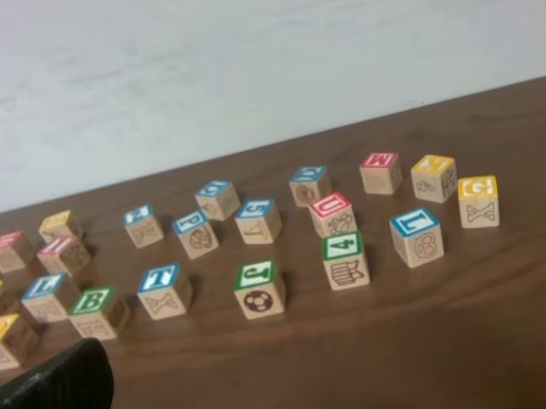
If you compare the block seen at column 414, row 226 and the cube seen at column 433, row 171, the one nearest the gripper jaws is the block.
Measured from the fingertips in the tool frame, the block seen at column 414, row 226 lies 0.058 m to the right, 0.090 m down and 0.240 m forward.
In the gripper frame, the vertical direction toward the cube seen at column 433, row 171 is down.
